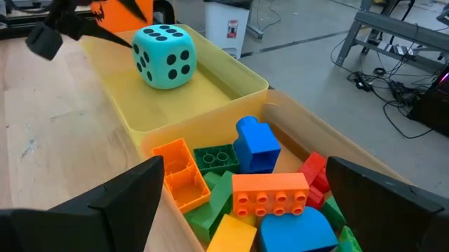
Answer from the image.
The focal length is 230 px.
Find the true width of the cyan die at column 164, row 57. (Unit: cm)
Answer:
10.4 centimetres
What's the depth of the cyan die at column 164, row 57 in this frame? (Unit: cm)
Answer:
33.8 centimetres
